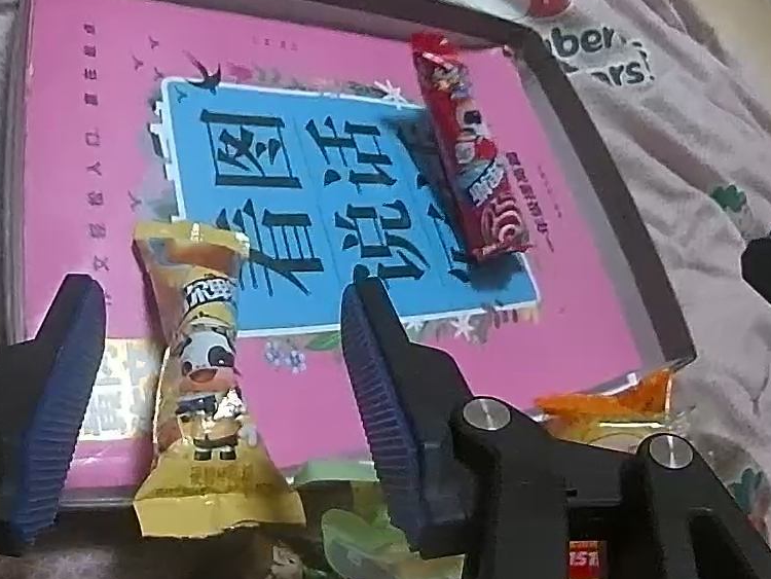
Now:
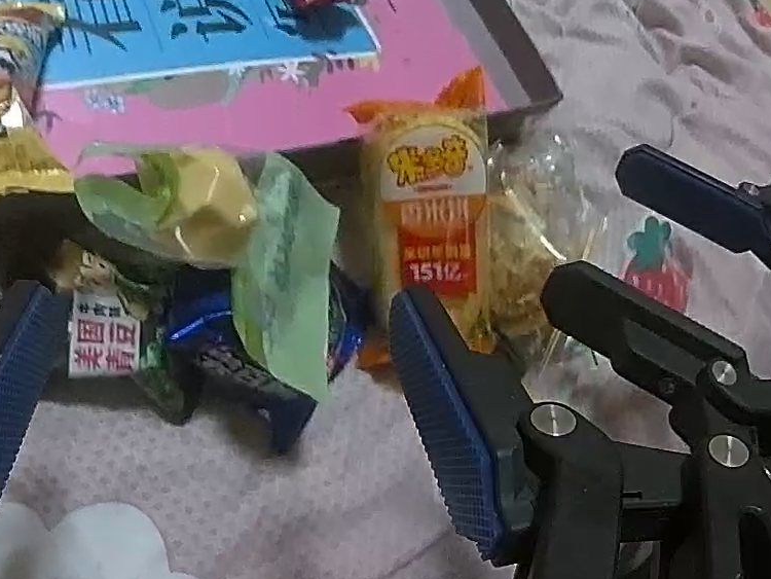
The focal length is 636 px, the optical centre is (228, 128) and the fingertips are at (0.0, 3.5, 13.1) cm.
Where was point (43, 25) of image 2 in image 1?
[235, 271]
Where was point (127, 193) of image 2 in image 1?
[353, 522]
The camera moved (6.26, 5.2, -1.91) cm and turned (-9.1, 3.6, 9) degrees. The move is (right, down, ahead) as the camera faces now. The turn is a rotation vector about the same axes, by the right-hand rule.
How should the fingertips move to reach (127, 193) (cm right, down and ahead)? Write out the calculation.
Match in image 1: (353, 522)
Lens distortion: too large to triangulate
Depth by eye ≈ 16.1 cm
Right of the camera = (x − centre x) × depth / focal length = (127 − 228) × 16.1 / 636 = -2.6 cm
Down from the camera = (y − centre y) × depth / focal length = (193 − 128) × 16.1 / 636 = 1.6 cm
Offset = (right, down, depth) − fingertips = (-2.6, 1.6, 16.1) − (0.0, 3.5, 13.1) = (-2.6, -1.9, 3.0) cm
Between the fingers? no
